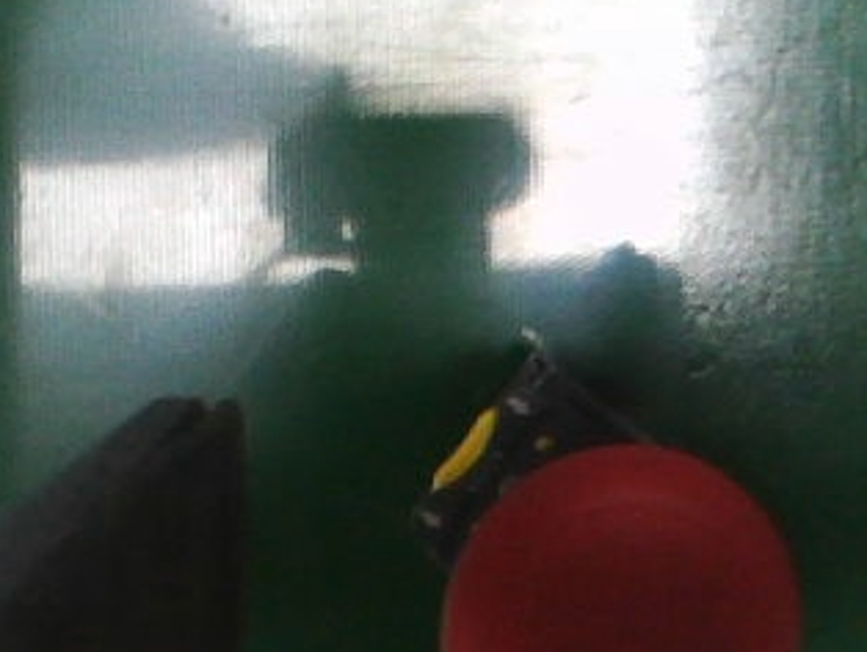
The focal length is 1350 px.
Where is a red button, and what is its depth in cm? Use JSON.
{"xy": [625, 595], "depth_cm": 16.0}
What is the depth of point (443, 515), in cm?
20.8
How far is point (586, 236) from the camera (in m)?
0.21
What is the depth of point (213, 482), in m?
0.11
